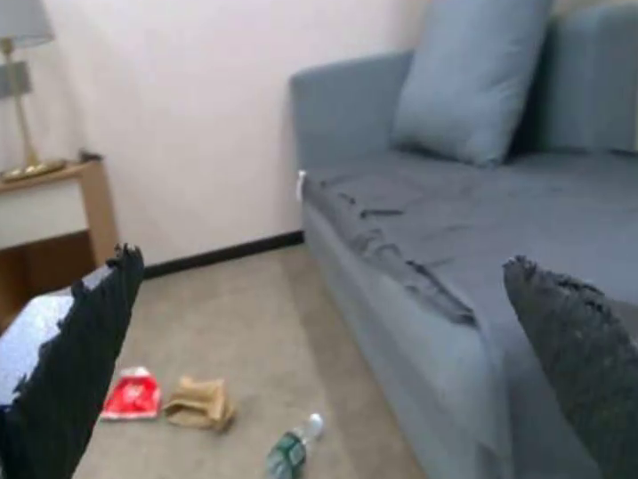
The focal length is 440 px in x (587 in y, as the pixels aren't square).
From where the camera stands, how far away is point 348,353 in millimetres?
1195

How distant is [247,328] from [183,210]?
2.306 ft

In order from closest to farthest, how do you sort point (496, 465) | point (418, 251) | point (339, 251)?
1. point (496, 465)
2. point (418, 251)
3. point (339, 251)

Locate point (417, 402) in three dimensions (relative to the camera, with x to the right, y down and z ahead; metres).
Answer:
(0.172, 0.217, 0.768)

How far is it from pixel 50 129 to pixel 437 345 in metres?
1.755

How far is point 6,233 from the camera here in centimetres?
142.9

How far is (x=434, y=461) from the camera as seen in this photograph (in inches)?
28.87

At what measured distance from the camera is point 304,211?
5.374 feet

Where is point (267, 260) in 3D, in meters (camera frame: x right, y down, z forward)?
(-0.232, 0.070, 1.892)

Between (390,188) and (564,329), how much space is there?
1.105 m

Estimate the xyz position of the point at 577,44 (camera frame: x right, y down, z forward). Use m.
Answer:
(0.669, -0.379, 1.196)

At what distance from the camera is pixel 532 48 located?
4.022ft

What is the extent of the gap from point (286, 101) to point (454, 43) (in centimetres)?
75.1

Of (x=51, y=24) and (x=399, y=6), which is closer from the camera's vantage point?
(x=51, y=24)

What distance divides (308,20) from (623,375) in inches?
75.83

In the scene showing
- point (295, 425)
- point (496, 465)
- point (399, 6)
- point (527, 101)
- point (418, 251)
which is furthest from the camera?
point (399, 6)

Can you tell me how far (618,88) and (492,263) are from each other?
762 mm

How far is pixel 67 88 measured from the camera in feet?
5.617

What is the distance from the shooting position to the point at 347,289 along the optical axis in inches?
45.00

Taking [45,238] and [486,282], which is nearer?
[486,282]

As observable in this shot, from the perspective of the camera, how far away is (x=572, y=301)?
0.098 metres

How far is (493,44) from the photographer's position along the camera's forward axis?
126.8 cm
